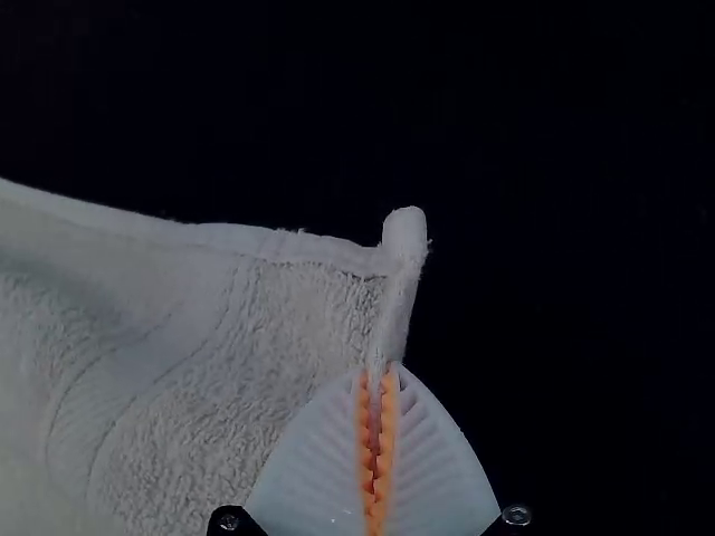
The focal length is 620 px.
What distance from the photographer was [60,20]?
0.29m

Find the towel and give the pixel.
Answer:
(256, 335)

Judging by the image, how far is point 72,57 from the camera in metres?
0.27

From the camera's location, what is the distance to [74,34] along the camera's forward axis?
282 mm

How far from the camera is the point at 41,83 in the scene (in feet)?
0.91

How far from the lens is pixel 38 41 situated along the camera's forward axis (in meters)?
0.29

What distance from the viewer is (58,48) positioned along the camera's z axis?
282 millimetres
